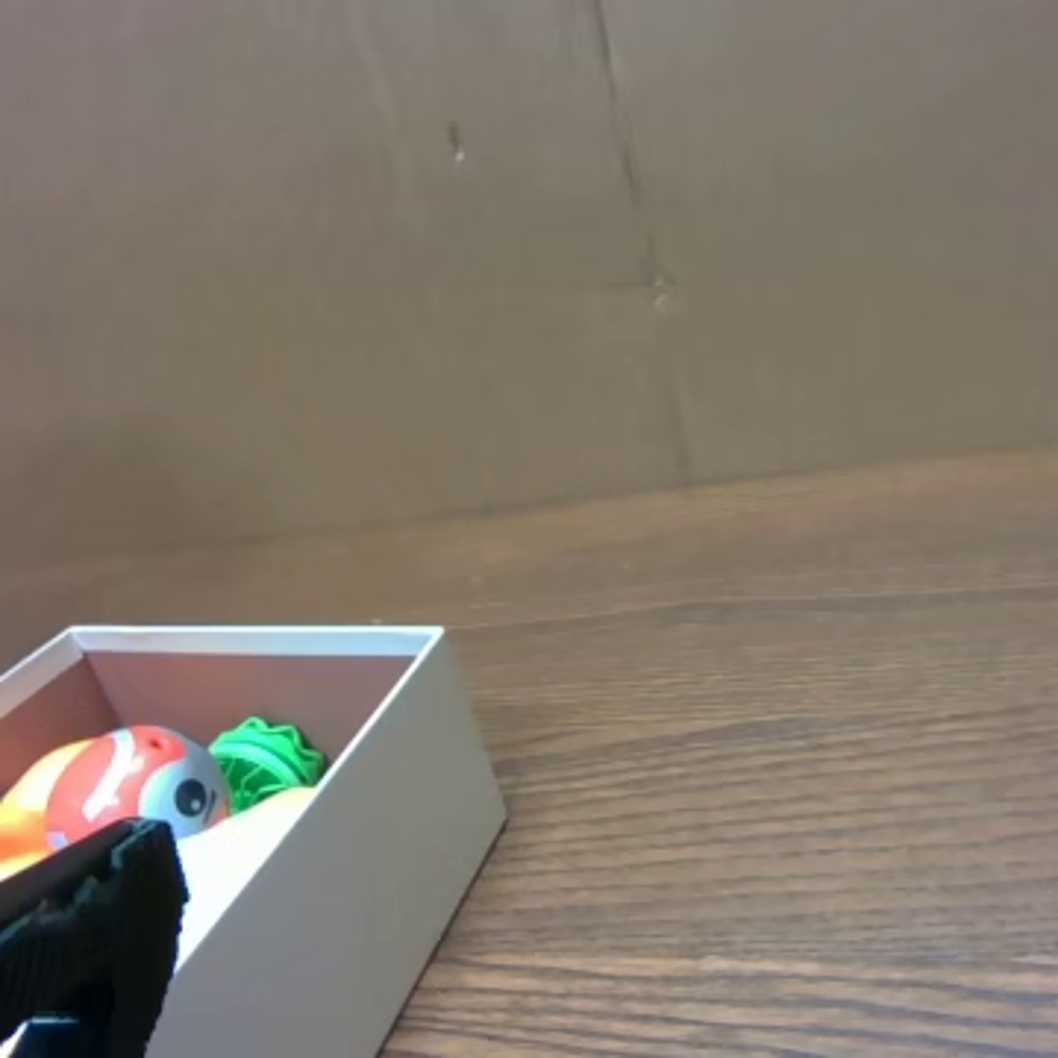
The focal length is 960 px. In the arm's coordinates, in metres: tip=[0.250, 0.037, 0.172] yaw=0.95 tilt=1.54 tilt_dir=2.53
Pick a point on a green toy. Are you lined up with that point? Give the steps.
Green toy: pixel (265, 753)
Spot straight below the gripper: below the picture
Error right in the picture ≈ -0.172 m
Error up in the picture ≈ 0.223 m
Picture right, in the arm's axes = (cos(yaw), sin(yaw)) = (cos(0.95), sin(0.95)) = (0.582, 0.813)
Picture up, in the arm's axes = (-sin(yaw), cos(yaw)) = (-0.813, 0.582)
Move = error right × picture right + error up × picture up = -0.172 × (0.582, 0.813) + 0.223 × (-0.813, 0.582) = (-0.281, -0.010) m
New position = tip + move = (0.250, 0.037) + (-0.281, -0.010) = (-0.031, 0.027) m
Distance to move = √((-0.281)² + (-0.010)²) = 0.281 m
Lined up (within 0.02 m)? 0.281 ≥ 0.02, so no
